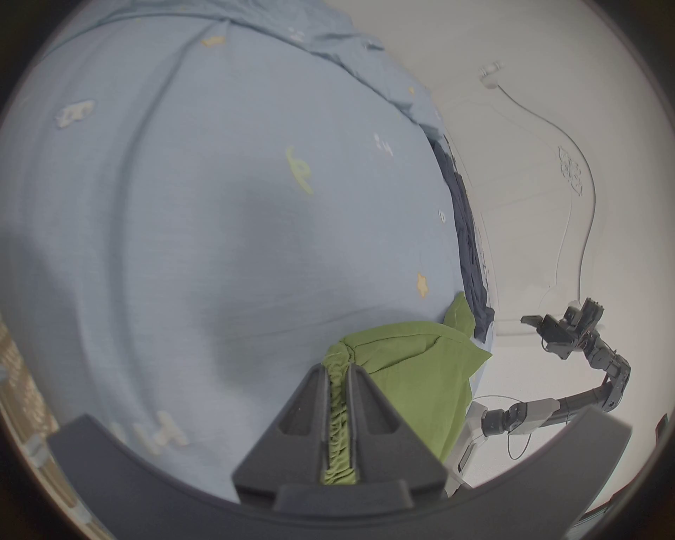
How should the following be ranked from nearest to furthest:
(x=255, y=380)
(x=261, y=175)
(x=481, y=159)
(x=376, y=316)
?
(x=255, y=380)
(x=261, y=175)
(x=376, y=316)
(x=481, y=159)

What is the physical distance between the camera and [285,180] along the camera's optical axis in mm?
144

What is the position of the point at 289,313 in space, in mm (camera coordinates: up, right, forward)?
(-31, -35, 129)

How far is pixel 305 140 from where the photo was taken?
0.539 feet

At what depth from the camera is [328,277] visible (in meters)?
0.156

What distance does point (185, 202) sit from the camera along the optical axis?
0.092 metres

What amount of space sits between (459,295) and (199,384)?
0.458 meters

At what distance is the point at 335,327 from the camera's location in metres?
0.153

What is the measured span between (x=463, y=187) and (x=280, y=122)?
79.0 centimetres

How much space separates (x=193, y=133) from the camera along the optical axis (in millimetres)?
95

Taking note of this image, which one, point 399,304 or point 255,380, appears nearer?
point 255,380

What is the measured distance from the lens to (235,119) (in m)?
0.118

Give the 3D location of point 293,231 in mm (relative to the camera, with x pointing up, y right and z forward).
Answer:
(31, -35, 141)

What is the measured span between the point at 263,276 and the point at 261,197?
0.061 metres

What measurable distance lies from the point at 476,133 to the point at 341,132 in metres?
0.985

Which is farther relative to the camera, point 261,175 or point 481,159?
point 481,159

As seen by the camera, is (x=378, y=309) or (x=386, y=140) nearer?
(x=378, y=309)

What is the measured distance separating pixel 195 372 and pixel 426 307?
0.287m

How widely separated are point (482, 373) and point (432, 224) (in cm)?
65.6

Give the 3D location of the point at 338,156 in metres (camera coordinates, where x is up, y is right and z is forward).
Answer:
(0.133, 0.002, 0.192)

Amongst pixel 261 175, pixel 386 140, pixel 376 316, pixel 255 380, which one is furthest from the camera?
pixel 386 140

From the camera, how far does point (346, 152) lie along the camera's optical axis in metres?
0.203

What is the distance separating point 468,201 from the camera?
619 mm
